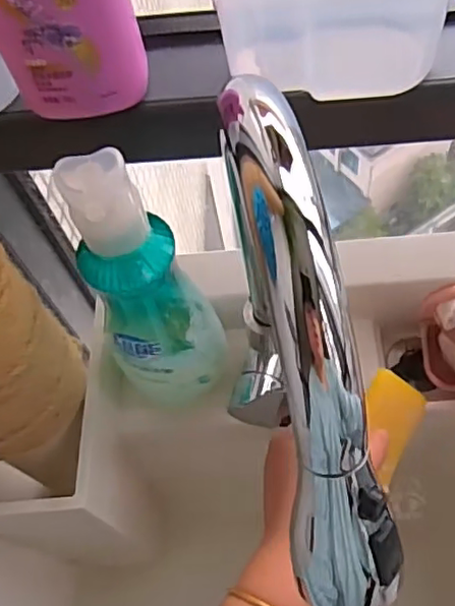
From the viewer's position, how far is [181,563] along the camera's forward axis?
28.88 inches

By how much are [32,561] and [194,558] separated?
0.212m

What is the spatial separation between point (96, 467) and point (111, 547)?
0.626 ft

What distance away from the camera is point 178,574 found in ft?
2.391

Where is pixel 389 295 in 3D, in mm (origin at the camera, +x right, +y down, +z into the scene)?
(165, -8, 623)

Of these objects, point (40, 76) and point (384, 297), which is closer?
point (40, 76)

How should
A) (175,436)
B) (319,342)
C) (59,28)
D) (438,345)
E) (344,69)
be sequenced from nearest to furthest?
(319,342) < (59,28) < (344,69) < (438,345) < (175,436)

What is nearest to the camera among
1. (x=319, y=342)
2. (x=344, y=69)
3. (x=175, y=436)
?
(x=319, y=342)

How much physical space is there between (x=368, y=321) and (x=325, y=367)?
421 millimetres

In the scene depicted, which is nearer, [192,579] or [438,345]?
[438,345]

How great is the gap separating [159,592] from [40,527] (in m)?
0.189

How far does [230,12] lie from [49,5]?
0.109m

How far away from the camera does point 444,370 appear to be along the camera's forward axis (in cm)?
58.3

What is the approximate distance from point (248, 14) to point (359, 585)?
0.333 metres

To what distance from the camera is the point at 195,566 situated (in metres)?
0.741

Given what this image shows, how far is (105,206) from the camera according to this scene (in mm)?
356

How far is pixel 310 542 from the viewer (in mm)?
269

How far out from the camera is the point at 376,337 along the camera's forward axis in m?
0.615

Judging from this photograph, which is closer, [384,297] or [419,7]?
[419,7]

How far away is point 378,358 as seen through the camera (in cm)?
60.3

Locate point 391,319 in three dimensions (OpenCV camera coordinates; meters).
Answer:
(0.169, 0.017, 0.629)

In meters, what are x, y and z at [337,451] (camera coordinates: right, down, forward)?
(0.042, 0.056, 0.233)

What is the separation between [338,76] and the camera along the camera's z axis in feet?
1.382
